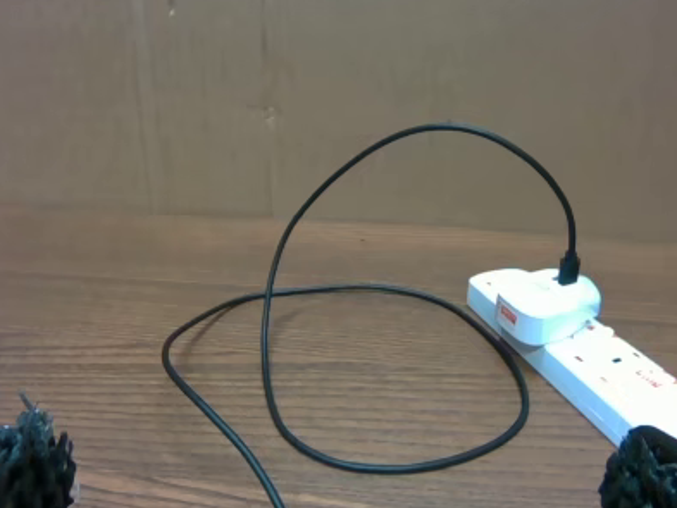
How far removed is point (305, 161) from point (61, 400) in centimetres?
34.9

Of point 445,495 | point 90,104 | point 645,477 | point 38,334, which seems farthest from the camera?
point 90,104

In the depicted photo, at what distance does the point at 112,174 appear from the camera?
26.06 inches

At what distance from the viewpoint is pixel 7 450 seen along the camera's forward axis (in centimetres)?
8.1

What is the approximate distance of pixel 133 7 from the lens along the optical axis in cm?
57.9

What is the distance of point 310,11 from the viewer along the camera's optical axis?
0.554 metres

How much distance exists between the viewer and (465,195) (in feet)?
1.999

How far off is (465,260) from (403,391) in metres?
0.210

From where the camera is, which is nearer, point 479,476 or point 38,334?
point 479,476

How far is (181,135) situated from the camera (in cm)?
62.9

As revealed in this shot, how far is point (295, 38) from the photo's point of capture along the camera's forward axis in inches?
22.33

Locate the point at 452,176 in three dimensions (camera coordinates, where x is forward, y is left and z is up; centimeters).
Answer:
(60.2, -12.3, 8.4)

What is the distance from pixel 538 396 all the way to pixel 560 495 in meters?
0.079

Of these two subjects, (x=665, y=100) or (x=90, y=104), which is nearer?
(x=665, y=100)

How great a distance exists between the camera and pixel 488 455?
32.9cm

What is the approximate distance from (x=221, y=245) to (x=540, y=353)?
337 millimetres

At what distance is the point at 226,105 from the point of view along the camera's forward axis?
1.993 ft

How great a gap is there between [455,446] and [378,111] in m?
0.366

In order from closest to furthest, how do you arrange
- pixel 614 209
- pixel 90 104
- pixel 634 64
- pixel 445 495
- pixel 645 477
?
pixel 645 477 → pixel 445 495 → pixel 634 64 → pixel 614 209 → pixel 90 104

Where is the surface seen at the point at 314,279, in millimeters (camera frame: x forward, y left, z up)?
(519, 22, -24)

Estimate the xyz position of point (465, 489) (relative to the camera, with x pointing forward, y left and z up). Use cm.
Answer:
(30.8, -7.1, -13.0)

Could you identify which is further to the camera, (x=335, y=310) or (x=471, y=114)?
(x=471, y=114)

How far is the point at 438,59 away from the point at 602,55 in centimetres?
15.7
